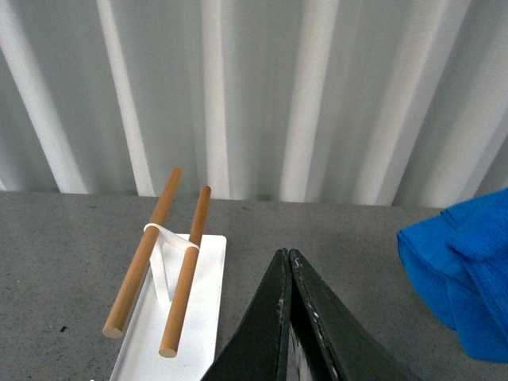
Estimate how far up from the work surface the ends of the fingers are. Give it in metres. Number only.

0.289

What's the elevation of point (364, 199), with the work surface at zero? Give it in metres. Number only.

0.000

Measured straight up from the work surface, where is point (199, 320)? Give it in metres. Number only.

0.000

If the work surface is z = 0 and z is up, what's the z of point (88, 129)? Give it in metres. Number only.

0.127

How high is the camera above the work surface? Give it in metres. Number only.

0.363

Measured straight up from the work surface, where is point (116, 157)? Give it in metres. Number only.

0.060

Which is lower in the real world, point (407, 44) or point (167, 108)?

point (167, 108)

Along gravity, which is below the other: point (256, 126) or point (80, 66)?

point (256, 126)

